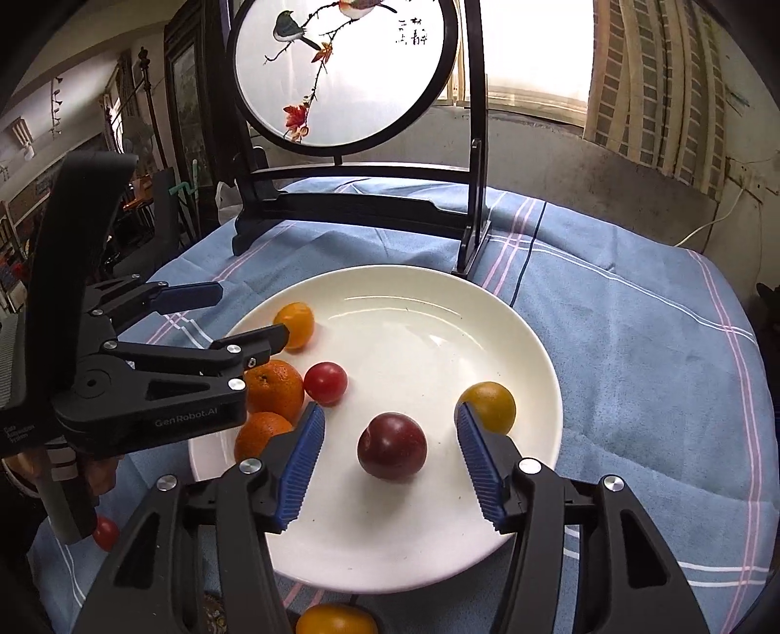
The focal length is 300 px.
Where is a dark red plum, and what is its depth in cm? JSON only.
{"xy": [392, 446], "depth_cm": 14.6}
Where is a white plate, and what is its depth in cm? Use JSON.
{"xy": [487, 312], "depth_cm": 23.3}
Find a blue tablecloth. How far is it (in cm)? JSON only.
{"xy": [633, 341], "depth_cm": 22.3}
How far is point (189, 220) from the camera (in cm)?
157.1
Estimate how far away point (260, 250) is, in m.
0.390
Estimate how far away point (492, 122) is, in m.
0.730
